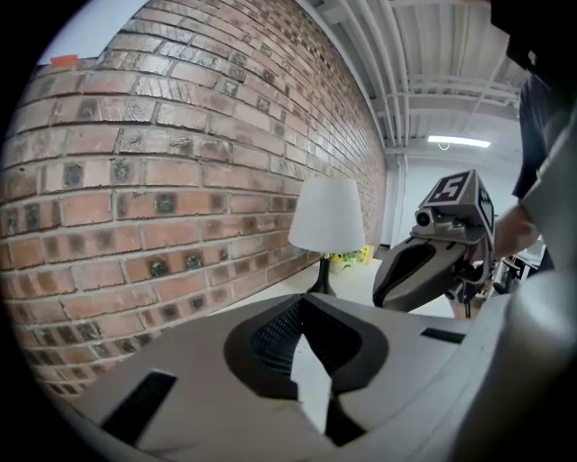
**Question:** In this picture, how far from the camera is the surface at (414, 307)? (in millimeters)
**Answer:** 82 mm

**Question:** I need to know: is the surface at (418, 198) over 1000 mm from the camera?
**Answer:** yes

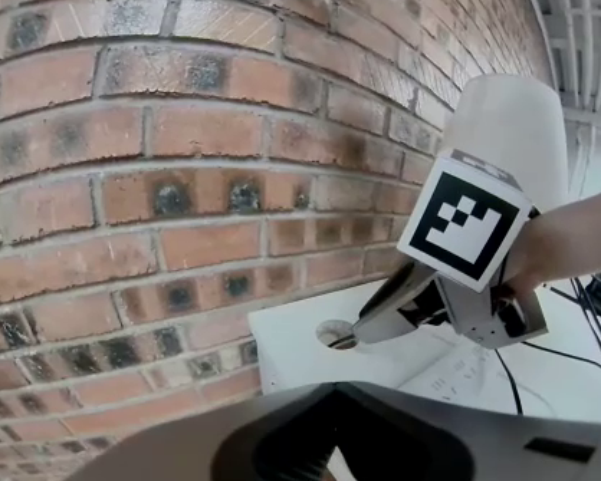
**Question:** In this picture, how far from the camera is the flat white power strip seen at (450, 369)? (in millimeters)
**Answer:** 156 mm

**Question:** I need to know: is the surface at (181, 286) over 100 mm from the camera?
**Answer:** yes

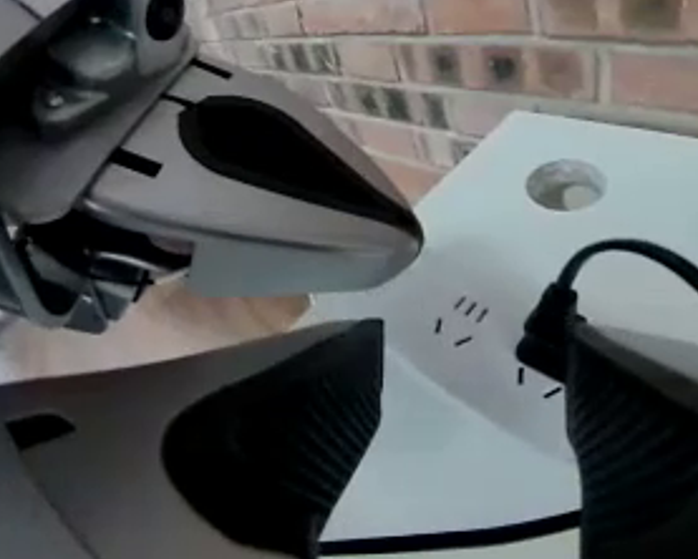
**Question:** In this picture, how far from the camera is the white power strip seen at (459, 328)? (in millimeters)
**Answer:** 174 mm

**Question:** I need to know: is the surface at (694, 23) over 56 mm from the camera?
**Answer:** yes

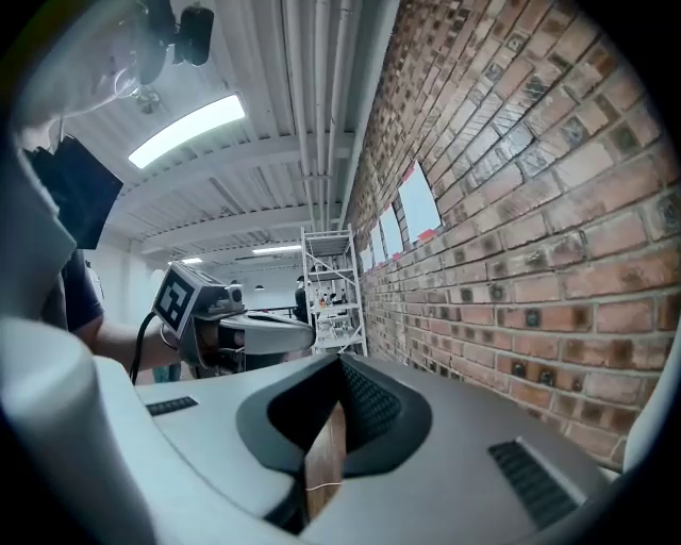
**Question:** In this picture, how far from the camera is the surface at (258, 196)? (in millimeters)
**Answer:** 2494 mm

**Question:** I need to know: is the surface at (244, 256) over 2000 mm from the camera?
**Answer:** yes

